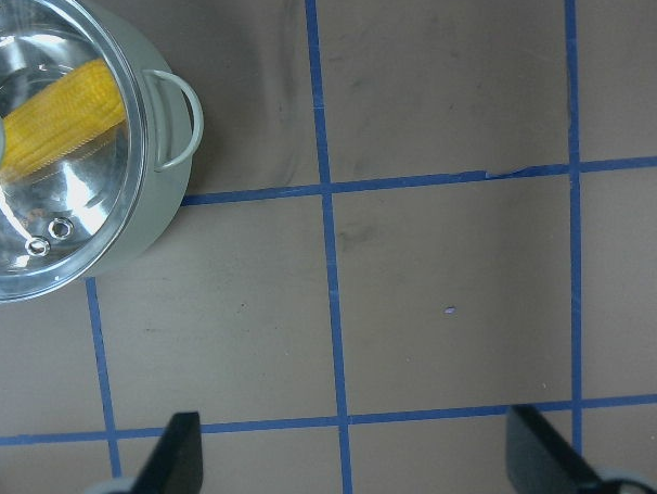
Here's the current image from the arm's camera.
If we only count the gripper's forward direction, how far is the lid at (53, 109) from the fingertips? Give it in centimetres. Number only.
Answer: 24.5
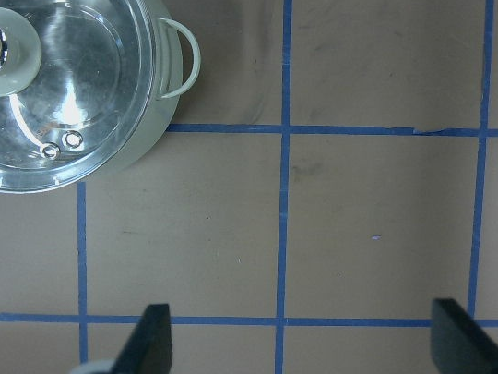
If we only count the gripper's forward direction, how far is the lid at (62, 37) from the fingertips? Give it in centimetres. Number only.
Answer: 25.6
